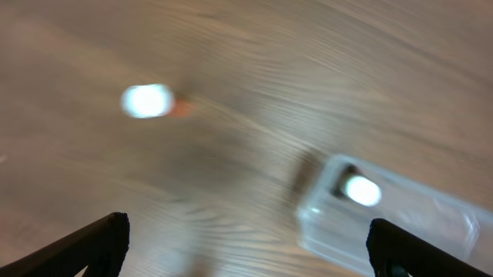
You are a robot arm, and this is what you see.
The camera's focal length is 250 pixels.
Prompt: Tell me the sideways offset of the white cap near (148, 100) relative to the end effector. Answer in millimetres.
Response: 103 to the left

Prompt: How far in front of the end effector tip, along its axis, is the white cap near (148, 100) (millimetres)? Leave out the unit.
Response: 180

